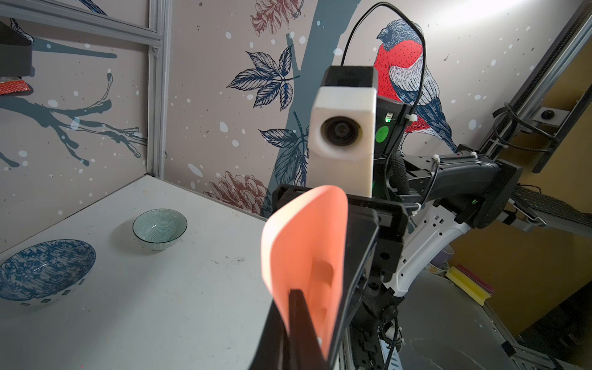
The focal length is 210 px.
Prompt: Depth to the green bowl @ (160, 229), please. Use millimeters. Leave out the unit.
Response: 540

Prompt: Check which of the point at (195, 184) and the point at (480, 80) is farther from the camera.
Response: point at (195, 184)

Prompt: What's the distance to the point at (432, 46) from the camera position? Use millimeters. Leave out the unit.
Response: 551

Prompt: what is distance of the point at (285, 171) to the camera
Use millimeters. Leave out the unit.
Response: 745

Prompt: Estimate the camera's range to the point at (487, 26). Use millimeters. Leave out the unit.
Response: 521

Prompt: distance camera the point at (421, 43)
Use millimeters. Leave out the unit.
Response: 551

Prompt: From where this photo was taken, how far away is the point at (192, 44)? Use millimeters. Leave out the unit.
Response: 617

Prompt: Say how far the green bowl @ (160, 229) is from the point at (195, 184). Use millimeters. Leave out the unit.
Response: 295

